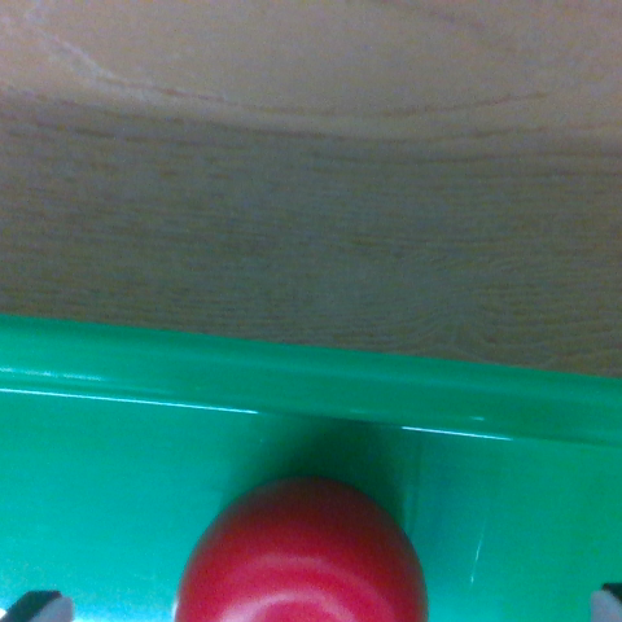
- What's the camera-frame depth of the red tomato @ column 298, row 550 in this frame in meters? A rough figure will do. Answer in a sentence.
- From the viewpoint of this photo, the red tomato @ column 298, row 550 is 0.22 m away.
